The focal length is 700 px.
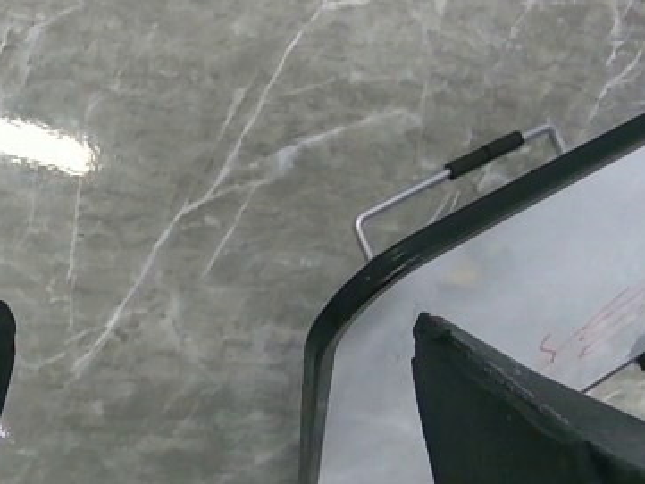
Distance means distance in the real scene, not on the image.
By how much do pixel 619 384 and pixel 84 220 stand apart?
1.183ft

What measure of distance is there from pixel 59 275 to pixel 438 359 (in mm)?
273

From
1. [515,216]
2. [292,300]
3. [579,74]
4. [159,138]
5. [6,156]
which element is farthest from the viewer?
[579,74]

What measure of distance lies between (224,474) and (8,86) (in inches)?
9.47

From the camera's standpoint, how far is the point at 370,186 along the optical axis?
421 mm

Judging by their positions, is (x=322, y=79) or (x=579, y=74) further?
(x=579, y=74)

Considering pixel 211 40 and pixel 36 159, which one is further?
pixel 211 40

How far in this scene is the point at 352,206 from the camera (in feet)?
1.37

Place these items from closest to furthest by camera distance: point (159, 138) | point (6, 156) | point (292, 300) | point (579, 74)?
point (6, 156), point (159, 138), point (292, 300), point (579, 74)

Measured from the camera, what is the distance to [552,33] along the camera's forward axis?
0.47m

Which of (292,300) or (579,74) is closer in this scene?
(292,300)

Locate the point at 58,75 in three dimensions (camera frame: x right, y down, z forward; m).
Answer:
(-0.140, -0.088, 0.356)

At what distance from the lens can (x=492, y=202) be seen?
0.15 m

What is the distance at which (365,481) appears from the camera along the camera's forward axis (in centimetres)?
30.2

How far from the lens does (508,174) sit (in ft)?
1.50

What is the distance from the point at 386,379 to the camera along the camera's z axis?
198mm

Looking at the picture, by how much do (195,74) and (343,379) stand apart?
0.832ft

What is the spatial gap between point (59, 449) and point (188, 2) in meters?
0.25

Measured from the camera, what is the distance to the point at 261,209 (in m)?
0.40

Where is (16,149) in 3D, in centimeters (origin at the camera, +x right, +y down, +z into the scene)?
(-15.9, -4.9, 34.8)

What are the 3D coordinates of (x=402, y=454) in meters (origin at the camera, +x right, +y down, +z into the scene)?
(0.033, 0.090, 0.300)

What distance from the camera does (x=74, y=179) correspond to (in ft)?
1.18
